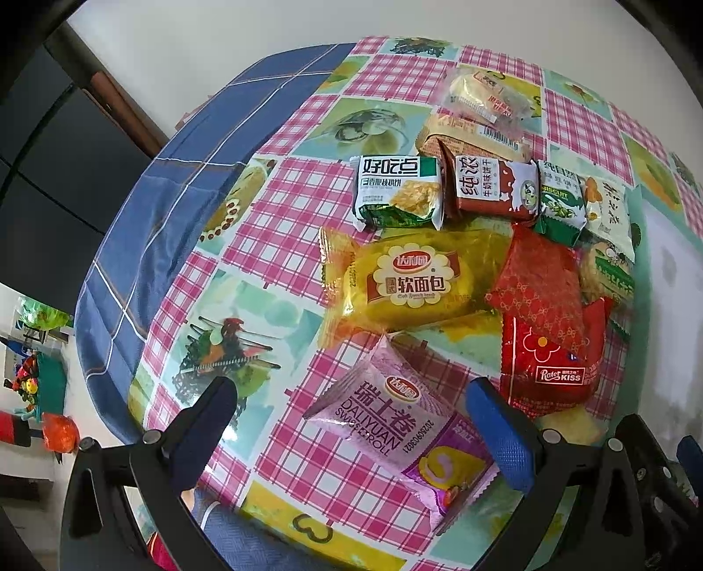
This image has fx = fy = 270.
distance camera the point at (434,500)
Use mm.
119 millimetres
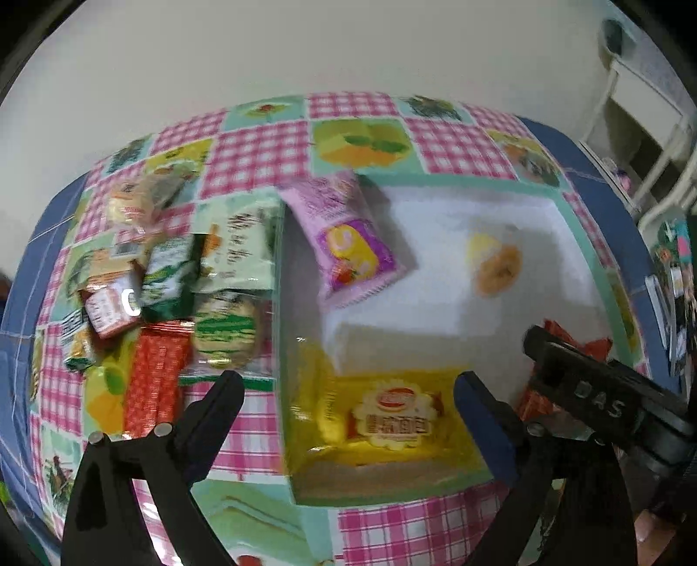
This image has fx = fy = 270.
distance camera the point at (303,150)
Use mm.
260 millimetres
